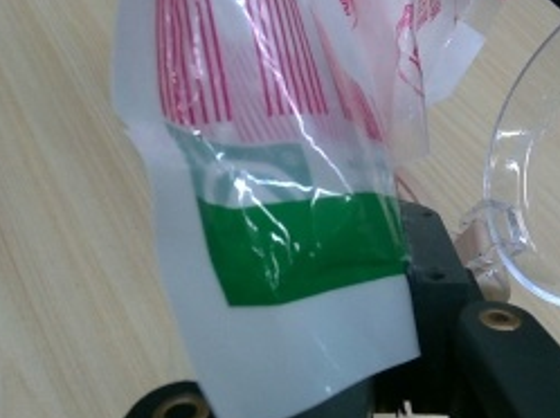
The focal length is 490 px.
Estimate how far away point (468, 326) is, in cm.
7.1
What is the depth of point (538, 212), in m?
0.141
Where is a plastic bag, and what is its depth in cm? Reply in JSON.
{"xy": [250, 97], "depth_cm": 6.7}
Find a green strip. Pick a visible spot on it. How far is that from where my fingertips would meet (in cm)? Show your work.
Where the fingertips would meet: at (386, 239), depth ≈ 11.2 cm
Green strip: at (293, 250), depth ≈ 6.7 cm
Forward = object depth − fingertip depth = 6.7 − 11.2 = -4.5 cm
Right of the fingertips ≈ -1.6 cm
Down from the fingertips ≈ -0.1 cm
Total distance = √(forward² + right² + down²) = √((-4.5)² + (-1.6)² + (-0.1)²) = 4.8 cm
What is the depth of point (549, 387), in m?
0.058
